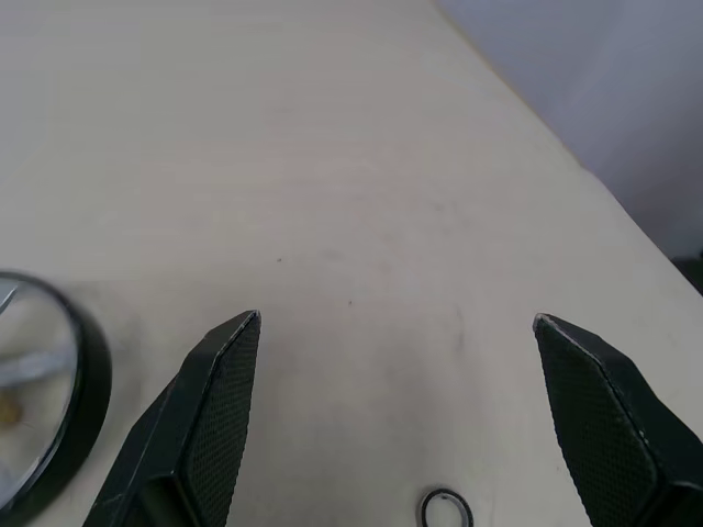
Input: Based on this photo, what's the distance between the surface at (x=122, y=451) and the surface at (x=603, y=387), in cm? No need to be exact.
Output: about 8 cm
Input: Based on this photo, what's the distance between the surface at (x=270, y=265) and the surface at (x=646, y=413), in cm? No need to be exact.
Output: about 15 cm
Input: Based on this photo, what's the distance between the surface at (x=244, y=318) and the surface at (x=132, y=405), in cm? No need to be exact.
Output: about 7 cm
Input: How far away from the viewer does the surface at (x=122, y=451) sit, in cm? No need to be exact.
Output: about 6 cm
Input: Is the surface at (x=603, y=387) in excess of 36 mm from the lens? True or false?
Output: true
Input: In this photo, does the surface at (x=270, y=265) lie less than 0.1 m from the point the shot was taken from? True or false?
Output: false
